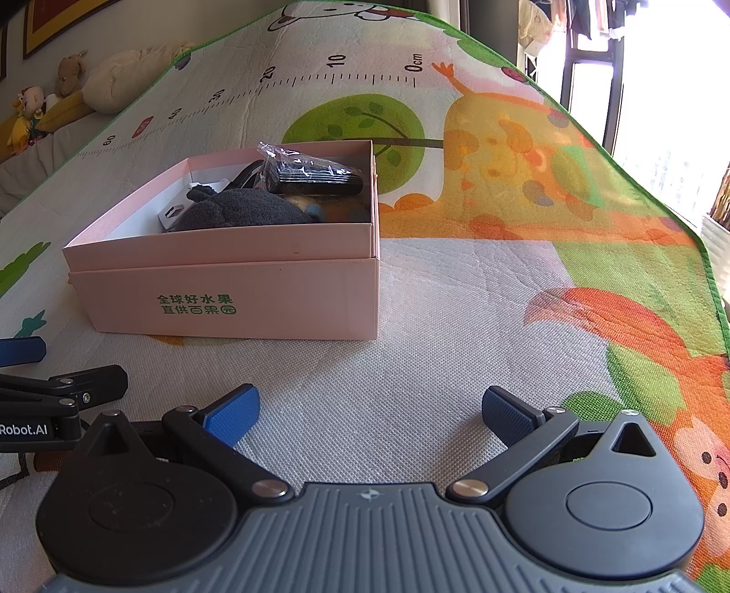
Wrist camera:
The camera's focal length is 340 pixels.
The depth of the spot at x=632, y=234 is 0.280 metres.
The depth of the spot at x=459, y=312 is 0.204 metres.
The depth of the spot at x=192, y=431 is 0.072 metres.
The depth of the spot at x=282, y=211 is 0.177 metres.
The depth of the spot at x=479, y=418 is 0.146 metres.
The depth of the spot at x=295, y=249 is 0.150 metres.
